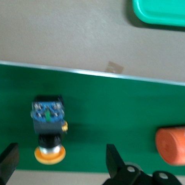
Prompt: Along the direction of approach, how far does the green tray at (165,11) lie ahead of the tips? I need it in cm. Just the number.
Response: 9.2

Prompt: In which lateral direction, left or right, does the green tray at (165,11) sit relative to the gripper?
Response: right

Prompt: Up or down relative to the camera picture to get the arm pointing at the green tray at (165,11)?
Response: up

